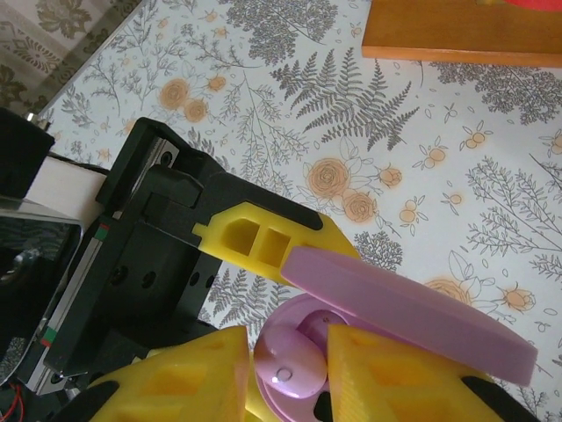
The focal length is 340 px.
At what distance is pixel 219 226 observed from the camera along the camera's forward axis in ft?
0.346

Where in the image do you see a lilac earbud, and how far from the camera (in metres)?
(285, 364), 0.093 metres

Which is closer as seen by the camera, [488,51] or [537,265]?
[537,265]

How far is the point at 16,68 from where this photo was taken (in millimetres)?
479

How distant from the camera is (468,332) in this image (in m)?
0.067

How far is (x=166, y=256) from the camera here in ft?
0.417

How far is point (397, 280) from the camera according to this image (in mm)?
79

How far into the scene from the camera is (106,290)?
4.14 inches

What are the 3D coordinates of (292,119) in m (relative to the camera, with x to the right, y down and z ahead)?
(0.010, -0.094, 0.354)

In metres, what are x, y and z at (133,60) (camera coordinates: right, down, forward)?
(-0.193, -0.193, 0.437)

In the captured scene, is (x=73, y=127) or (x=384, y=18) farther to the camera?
(x=73, y=127)

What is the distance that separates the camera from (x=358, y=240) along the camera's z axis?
1.017ft

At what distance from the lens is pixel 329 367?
89 millimetres

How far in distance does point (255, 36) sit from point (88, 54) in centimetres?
31.0

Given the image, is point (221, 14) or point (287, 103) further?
point (221, 14)

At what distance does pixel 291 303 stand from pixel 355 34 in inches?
13.25

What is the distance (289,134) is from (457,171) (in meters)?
0.162
